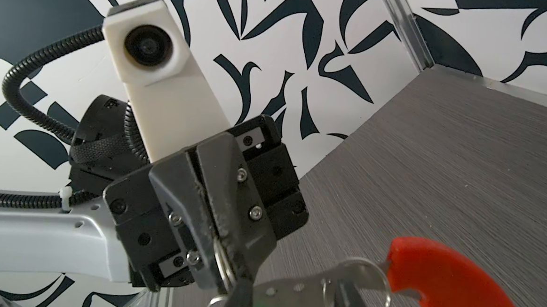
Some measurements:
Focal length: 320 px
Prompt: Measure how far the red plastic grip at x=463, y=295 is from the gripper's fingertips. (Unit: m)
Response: 0.06 meters

